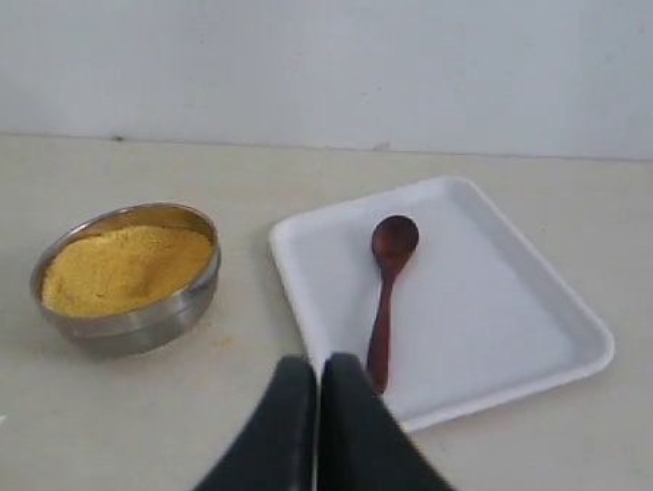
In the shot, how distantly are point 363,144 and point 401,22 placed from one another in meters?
0.14

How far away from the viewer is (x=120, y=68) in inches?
30.47

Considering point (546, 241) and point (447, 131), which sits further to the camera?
point (447, 131)

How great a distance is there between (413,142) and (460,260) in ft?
0.61

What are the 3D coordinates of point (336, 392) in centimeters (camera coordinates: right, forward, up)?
(0.1, 10.3, -2.1)

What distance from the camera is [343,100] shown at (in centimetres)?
72.3

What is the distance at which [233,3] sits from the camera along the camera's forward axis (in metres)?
0.68

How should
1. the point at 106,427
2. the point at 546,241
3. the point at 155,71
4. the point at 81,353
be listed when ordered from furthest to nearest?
the point at 155,71 → the point at 546,241 → the point at 81,353 → the point at 106,427

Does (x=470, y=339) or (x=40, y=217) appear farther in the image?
(x=40, y=217)

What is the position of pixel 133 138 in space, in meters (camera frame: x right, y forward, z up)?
(-0.225, 0.840, 0.125)

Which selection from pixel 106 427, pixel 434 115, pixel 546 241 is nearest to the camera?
pixel 106 427

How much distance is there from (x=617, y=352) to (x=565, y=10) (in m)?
0.29

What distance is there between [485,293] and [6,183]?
54.7cm

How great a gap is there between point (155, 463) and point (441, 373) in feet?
0.64

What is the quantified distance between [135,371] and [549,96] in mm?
429

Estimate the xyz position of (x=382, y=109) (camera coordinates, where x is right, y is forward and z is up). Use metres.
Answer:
(0.056, 0.716, 0.136)

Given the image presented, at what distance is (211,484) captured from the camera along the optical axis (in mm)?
80

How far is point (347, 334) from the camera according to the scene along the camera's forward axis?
1.759 ft

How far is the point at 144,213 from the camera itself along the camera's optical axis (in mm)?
596

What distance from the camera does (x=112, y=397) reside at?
519 mm

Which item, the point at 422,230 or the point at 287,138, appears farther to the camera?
the point at 287,138

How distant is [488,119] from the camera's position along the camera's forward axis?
2.262 ft

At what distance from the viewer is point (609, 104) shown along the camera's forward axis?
2.114 feet
